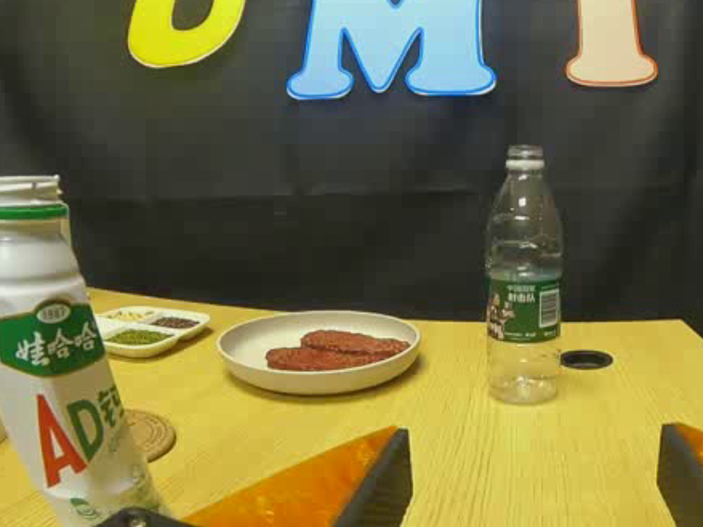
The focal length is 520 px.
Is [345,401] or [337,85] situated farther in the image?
[337,85]

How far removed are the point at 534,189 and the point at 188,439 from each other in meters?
0.334

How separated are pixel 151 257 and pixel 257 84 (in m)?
0.387

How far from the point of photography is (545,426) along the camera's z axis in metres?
0.334

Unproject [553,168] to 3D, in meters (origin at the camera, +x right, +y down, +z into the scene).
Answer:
(0.288, -0.159, 0.710)

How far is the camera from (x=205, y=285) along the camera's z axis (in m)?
0.889

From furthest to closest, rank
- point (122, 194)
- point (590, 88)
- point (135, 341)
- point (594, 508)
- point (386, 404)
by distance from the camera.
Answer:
point (122, 194) → point (590, 88) → point (135, 341) → point (386, 404) → point (594, 508)

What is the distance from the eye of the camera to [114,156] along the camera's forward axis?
35.97 inches

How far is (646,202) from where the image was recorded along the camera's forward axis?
67.4cm

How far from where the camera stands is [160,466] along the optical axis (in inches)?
12.04

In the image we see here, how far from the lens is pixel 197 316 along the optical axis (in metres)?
0.651

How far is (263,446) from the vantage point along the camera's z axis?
1.132ft

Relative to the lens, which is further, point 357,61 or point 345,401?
point 357,61

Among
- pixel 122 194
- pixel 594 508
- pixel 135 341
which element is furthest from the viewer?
pixel 122 194

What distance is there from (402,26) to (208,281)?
56.5 centimetres

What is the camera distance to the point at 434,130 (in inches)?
29.50

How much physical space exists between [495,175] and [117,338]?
0.568m

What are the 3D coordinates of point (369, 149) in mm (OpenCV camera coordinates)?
(21, -194, 780)

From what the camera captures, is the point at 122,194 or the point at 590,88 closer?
the point at 590,88

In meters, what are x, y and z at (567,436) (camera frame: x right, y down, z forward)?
(0.136, 0.137, 0.315)

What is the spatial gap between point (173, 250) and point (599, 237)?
708 mm

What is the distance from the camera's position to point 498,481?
27.4 cm

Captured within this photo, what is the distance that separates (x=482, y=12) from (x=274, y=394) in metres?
0.674
